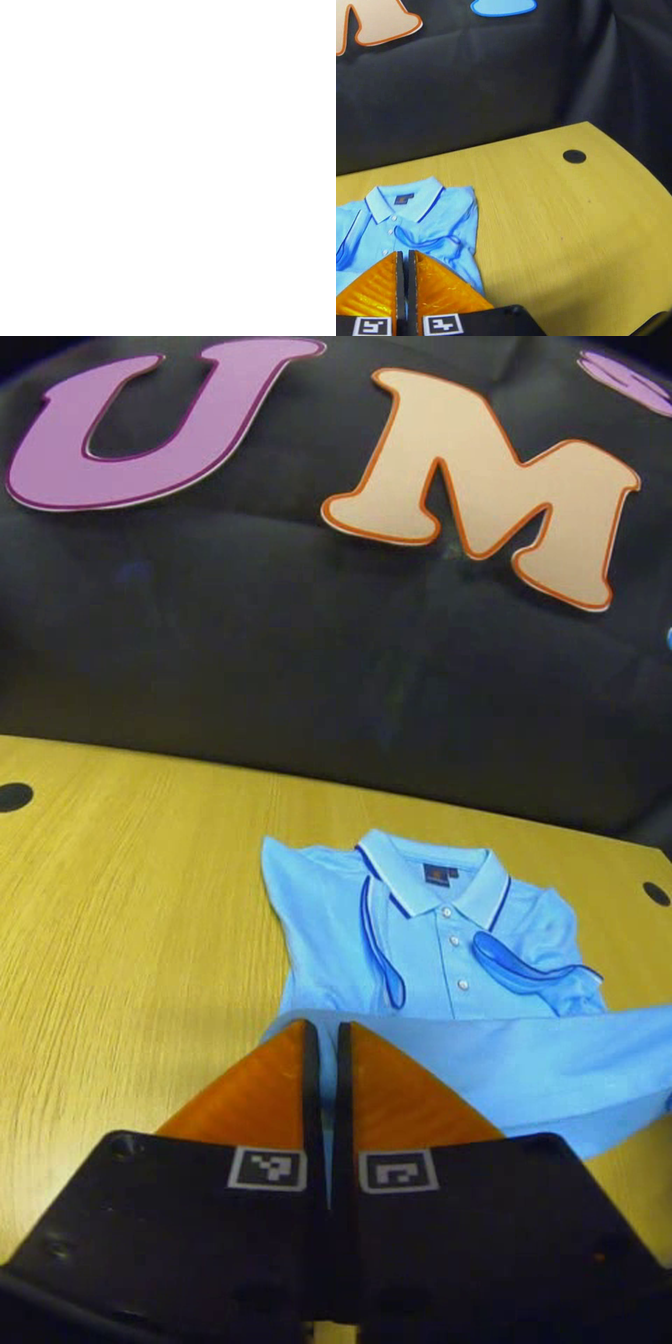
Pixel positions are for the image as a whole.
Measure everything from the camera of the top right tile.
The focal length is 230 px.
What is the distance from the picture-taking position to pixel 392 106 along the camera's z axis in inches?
16.65

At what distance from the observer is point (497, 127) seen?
21.89 inches

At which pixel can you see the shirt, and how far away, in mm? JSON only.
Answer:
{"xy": [403, 219], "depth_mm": 376}

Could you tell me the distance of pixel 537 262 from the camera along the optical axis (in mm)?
294

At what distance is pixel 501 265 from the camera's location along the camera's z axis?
293mm

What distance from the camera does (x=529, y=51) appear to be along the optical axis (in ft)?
1.524

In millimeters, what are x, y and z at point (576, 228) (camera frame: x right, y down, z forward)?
(125, 105, 341)

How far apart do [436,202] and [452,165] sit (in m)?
0.127

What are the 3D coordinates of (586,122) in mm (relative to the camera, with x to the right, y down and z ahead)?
(260, -141, 637)

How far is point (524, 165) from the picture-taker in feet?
1.607

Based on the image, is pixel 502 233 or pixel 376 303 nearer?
pixel 376 303

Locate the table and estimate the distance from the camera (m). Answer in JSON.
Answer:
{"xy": [586, 236], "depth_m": 0.325}

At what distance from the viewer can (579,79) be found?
0.577 meters

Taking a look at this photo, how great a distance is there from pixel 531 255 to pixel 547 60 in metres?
0.473

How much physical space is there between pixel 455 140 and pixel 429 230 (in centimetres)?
27.3

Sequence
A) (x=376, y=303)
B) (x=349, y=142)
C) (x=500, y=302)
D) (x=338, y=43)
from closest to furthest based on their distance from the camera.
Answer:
(x=376, y=303) < (x=500, y=302) < (x=338, y=43) < (x=349, y=142)

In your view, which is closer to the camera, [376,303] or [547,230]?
[376,303]

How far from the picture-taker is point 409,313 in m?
0.071

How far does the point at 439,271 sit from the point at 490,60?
1.530ft
